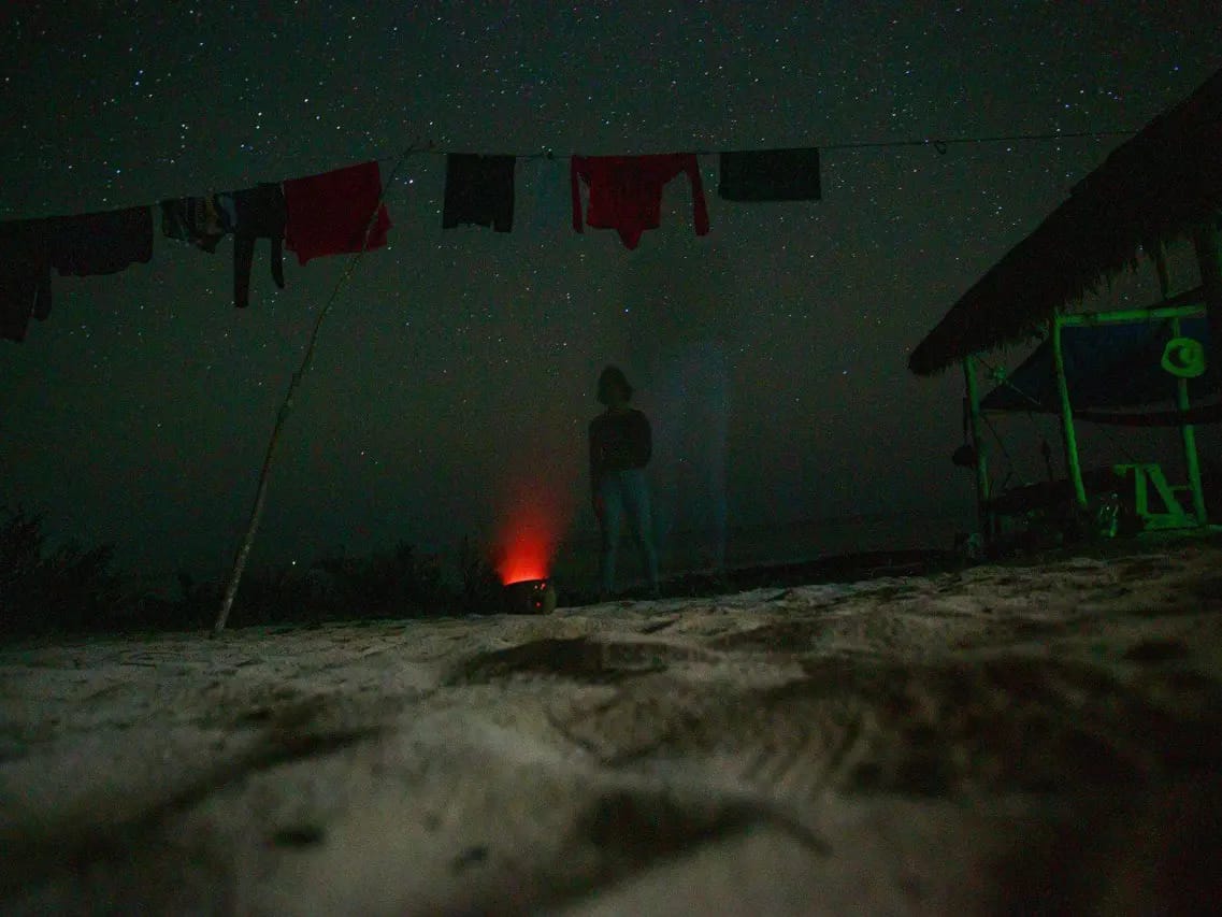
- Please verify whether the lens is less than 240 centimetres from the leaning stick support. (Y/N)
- N
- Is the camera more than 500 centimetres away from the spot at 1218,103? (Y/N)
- N
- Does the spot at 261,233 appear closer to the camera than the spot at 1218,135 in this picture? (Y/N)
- N
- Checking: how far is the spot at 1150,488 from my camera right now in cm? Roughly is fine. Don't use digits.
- five hundred twenty-seven centimetres
